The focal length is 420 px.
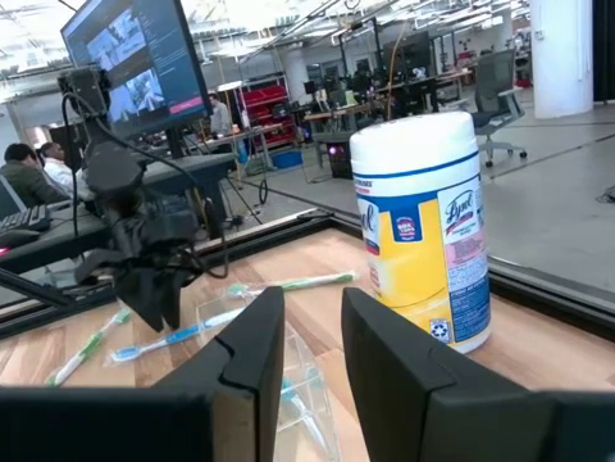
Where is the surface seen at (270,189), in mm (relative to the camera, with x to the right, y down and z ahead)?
(-515, -573, 5719)

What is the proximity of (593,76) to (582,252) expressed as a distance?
4.628 metres

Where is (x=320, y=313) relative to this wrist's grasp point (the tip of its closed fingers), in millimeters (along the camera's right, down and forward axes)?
(14, 84, 412)

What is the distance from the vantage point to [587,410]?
3.7 centimetres

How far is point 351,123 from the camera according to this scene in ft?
19.437

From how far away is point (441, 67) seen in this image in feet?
18.750

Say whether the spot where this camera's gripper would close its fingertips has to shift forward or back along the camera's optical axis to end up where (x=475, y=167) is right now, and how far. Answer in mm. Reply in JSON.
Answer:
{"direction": "forward", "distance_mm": 255}

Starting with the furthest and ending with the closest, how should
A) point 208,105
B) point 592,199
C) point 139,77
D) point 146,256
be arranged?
1. point 592,199
2. point 139,77
3. point 208,105
4. point 146,256

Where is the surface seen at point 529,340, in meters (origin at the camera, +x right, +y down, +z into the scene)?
(0.204, 0.101, 0.398)

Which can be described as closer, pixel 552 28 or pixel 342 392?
pixel 342 392

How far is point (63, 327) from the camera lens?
628 mm

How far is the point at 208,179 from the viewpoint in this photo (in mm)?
1232

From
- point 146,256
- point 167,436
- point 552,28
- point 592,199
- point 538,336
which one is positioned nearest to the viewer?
point 167,436

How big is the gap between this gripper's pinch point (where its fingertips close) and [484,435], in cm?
6.5

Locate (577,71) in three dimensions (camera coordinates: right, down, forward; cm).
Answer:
(346.9, -206.3, 565.1)

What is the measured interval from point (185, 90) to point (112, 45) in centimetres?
34.0

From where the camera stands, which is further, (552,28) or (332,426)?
(552,28)

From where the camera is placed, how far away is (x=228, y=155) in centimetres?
127.3

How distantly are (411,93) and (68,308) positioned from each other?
17.505 ft

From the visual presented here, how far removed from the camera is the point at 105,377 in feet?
1.538

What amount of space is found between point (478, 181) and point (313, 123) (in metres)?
6.032

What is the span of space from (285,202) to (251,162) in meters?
1.484

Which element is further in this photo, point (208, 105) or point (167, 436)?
point (208, 105)

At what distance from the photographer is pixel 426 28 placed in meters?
5.675

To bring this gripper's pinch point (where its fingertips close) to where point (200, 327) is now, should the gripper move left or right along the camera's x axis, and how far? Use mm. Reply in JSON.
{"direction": "left", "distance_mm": 144}

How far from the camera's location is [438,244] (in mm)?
360

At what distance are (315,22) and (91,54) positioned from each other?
206.03 inches
